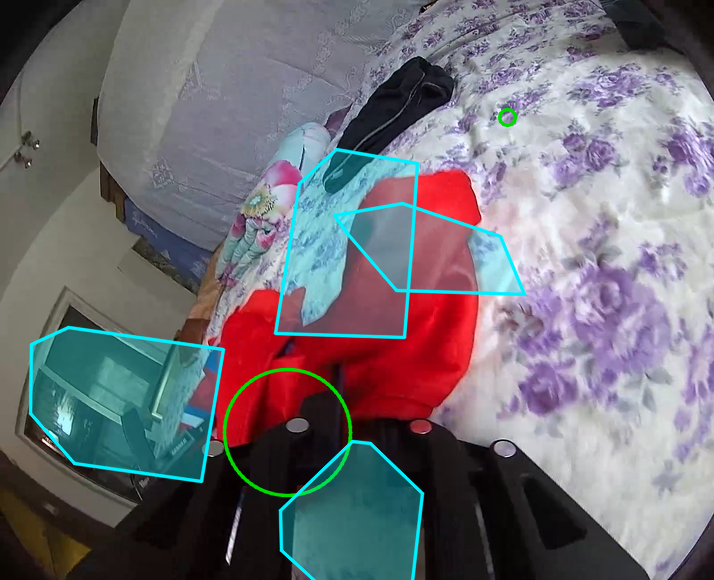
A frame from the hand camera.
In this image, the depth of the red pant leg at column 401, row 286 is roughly 10.5 cm.
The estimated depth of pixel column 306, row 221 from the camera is 47.1 cm.
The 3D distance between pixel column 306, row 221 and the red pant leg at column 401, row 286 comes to 40.7 cm.
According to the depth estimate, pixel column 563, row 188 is 9.8 cm from the camera.
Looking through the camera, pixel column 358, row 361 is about 11.2 cm away.
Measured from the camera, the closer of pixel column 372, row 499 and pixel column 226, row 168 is pixel column 372, row 499.
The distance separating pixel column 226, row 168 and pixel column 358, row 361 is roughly 106.2 cm.
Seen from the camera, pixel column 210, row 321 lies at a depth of 81.2 cm.
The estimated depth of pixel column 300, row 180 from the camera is 60.9 cm.
